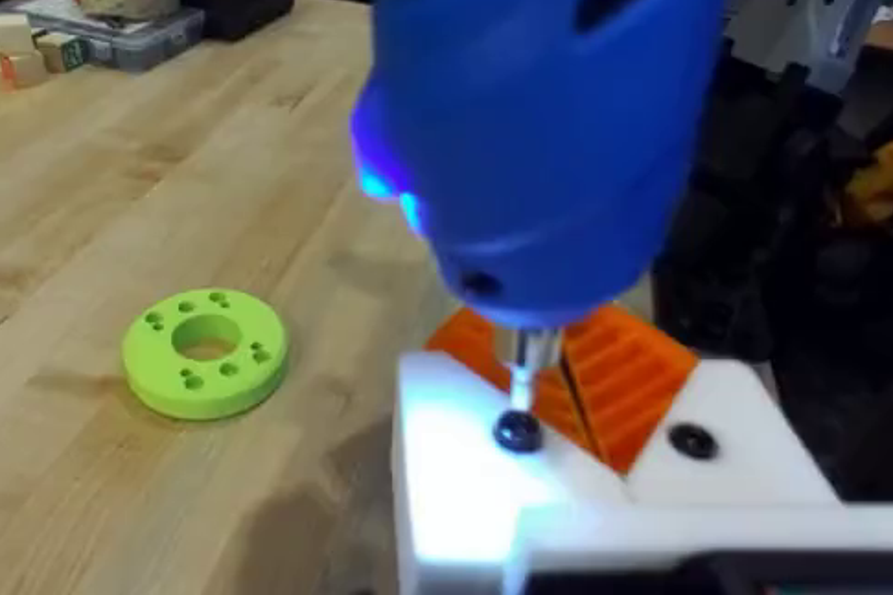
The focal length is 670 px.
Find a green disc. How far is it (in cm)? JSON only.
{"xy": [207, 338], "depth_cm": 38.7}
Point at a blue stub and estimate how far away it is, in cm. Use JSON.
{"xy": [534, 91], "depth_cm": 7.2}
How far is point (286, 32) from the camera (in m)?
0.833
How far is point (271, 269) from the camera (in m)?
0.454
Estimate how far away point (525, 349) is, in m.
0.132
